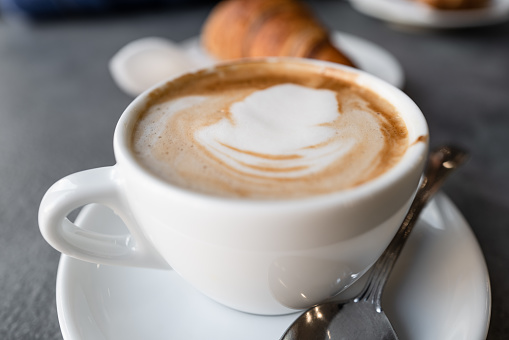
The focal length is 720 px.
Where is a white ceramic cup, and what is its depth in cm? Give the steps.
Location: (240, 227)
Edges: (42, 230), (405, 212)
Apparent span = √((405 − 42)² + (230 − 212)²) = 363 px
True span ≈ 11.4 cm
Depth = focal length × true span ÷ apparent span = 720 × 11.4 ÷ 363 = 22.6 cm
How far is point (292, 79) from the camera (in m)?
0.291
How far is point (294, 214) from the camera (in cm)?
20.8
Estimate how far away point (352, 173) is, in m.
0.230
